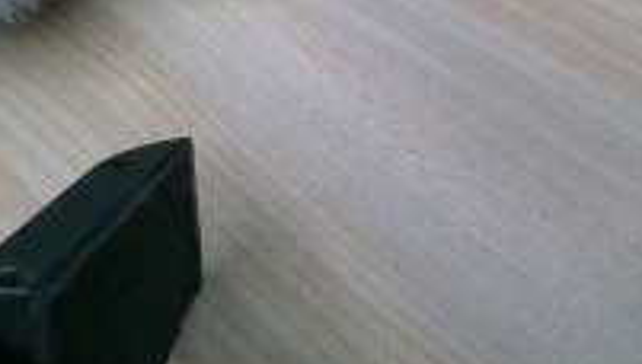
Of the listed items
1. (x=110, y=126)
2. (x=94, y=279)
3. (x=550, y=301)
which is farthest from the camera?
(x=110, y=126)

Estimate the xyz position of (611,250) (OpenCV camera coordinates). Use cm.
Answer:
(4.4, 1.1, 10.2)

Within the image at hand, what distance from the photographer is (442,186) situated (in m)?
0.110

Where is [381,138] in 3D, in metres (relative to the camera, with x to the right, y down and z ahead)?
(0.010, -0.007, 0.115)

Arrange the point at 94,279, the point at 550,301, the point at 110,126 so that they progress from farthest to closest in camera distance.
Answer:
the point at 110,126, the point at 550,301, the point at 94,279

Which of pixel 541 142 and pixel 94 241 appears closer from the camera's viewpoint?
pixel 94 241

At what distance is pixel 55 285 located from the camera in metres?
0.061

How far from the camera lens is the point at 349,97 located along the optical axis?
119mm

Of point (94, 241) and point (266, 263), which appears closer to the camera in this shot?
point (94, 241)

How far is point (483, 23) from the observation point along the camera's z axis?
0.122 m

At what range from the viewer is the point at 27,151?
0.400 feet

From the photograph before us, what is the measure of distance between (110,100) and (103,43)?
0.041 ft

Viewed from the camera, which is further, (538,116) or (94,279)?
(538,116)

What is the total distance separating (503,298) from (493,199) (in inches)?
0.62

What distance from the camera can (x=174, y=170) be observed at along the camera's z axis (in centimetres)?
8.1

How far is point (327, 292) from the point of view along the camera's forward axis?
10.6 cm

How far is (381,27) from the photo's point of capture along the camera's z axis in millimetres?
124

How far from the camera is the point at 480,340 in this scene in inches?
3.95

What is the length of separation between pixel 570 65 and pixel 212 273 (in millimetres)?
69

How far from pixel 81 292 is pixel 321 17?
7.6 centimetres

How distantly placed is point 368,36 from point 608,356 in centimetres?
6.6

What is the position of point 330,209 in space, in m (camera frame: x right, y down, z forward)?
(0.002, 0.004, 0.111)
